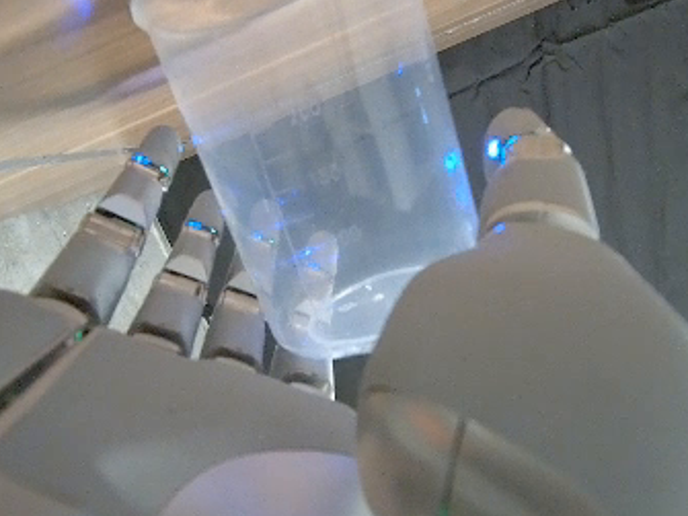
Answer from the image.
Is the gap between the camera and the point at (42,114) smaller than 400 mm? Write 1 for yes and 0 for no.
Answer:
1
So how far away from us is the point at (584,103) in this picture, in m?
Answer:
0.864 m.
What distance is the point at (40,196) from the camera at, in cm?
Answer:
40.6 cm.
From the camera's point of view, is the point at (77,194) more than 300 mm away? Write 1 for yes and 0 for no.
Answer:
1
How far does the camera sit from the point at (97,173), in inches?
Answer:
16.6 in.
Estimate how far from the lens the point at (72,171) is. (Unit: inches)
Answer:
13.3 in.
